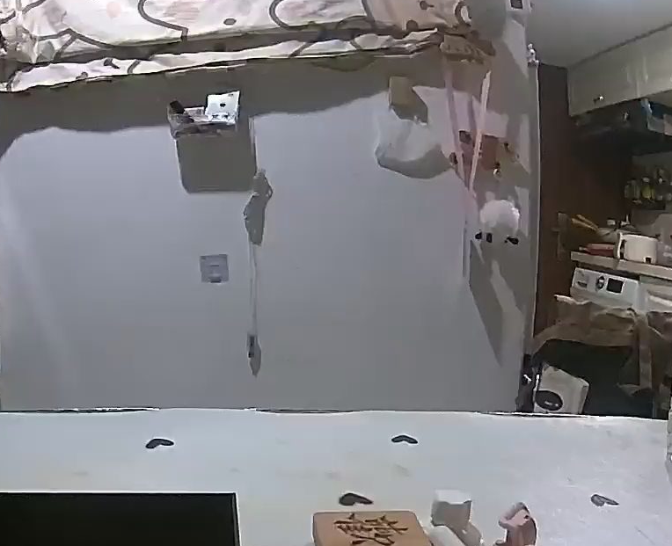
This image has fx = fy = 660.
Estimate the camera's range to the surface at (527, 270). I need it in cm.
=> 138.5
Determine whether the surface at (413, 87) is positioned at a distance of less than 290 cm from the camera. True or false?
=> true
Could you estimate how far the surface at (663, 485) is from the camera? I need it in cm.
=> 58.0
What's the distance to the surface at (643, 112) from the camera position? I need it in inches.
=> 110.9
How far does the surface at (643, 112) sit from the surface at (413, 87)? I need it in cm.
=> 201.9
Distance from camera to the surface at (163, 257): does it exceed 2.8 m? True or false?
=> false
